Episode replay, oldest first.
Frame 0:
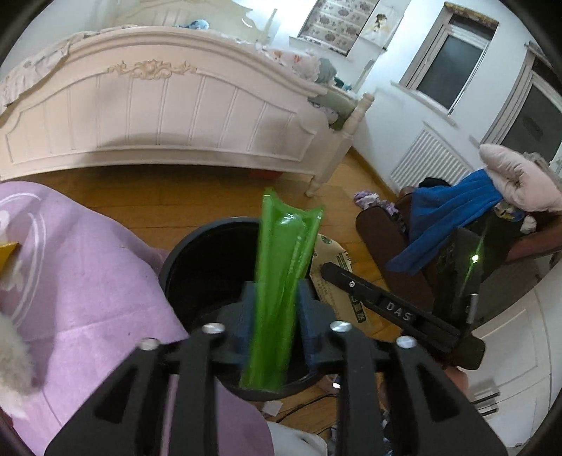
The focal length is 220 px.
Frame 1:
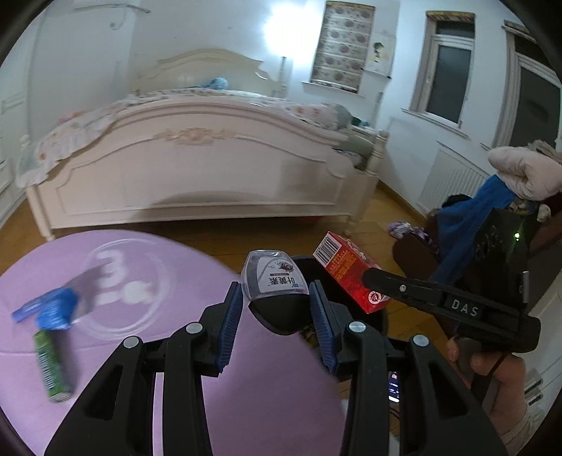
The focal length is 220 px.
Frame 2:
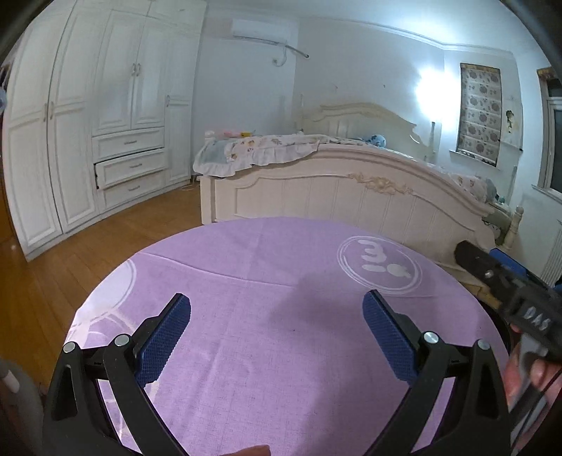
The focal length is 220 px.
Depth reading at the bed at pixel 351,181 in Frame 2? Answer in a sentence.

I'd estimate 37.9 inches.

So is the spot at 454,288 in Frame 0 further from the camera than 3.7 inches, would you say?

Yep

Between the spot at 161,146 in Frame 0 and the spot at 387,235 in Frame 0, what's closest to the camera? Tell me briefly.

The spot at 161,146 in Frame 0.

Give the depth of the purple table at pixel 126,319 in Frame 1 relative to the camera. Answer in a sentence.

The depth is 7.2 inches.

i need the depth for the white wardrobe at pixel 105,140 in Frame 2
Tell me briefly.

Estimated at 50.9 inches.

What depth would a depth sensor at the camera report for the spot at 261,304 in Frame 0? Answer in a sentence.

Its depth is about 4.2 inches.

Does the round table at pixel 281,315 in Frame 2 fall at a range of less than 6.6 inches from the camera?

Nope

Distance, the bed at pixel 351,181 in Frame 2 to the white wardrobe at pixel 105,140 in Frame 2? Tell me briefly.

~76.2 inches

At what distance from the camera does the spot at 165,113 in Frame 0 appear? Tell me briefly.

About 25.1 inches.

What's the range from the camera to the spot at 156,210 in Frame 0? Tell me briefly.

32.8 inches.

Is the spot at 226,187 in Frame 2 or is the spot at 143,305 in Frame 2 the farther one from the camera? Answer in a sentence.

I'd go with the spot at 226,187 in Frame 2.

